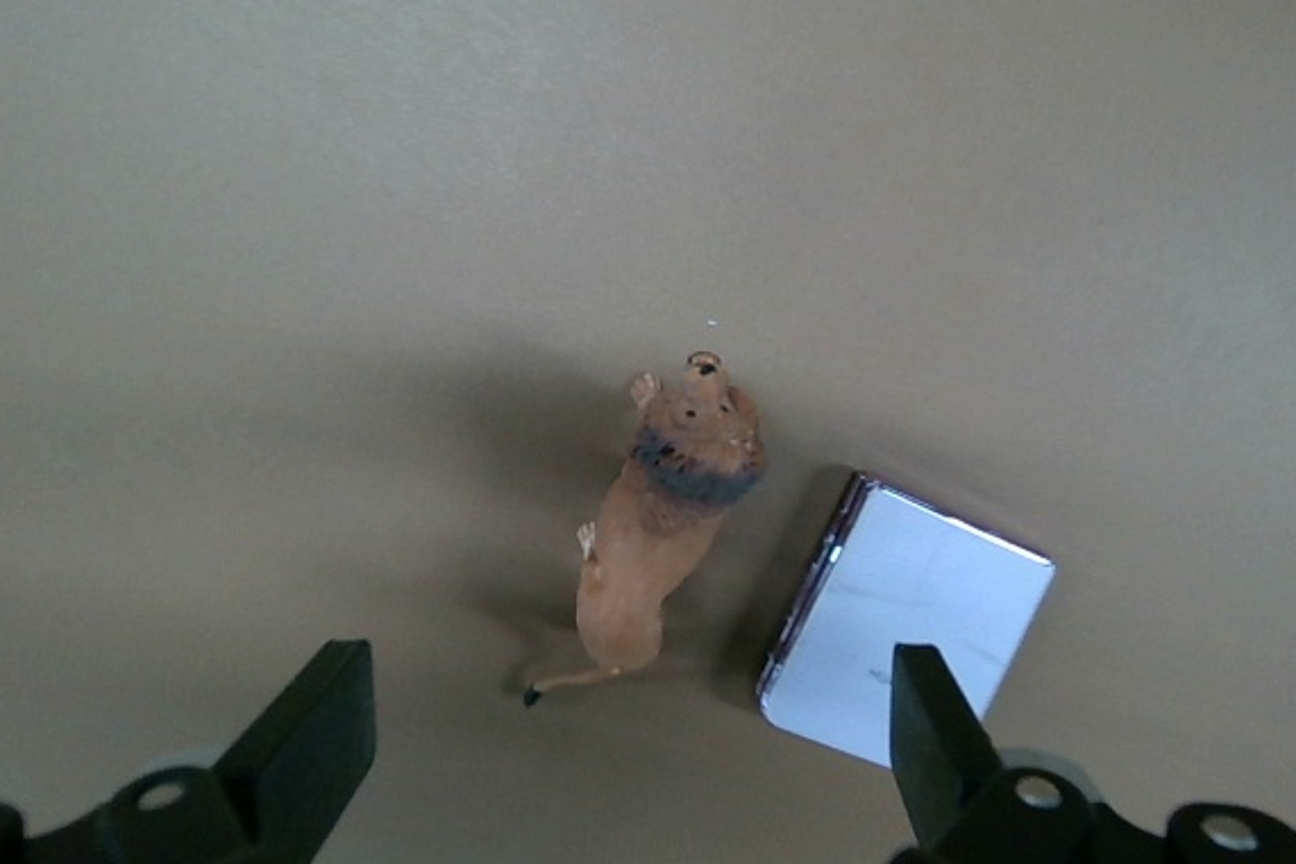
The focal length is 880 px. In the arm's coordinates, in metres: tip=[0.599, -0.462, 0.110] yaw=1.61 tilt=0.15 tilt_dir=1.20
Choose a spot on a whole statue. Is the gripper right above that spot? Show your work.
Whole statue: pixel (663, 536)
Going straight down, the gripper lands at: (614, 528)
Offset right in the picture ≈ 0.012 m
Offset up in the picture ≈ 0.000 m
Picture right, in the arm's axes = (cos(yaw), sin(yaw)) = (cos(1.61), sin(1.61)) = (-0.039, 0.999)
Picture up, in the arm's axes = (-sin(yaw), cos(yaw)) = (-0.999, -0.039)
Move = offset right · picture right + offset up · picture up = 0.012 · (-0.039, 0.999) + 0.000 · (-0.999, -0.039) = (0.000, 0.012) m
Goal = tip + move = (0.599, -0.462) + (0.000, 0.012) = (0.599, -0.450) m
Distance to move = √(0.000² + 0.012²) = 0.012 m
Lined up (within 0.02 m)? 0.012 < 0.02, so yes
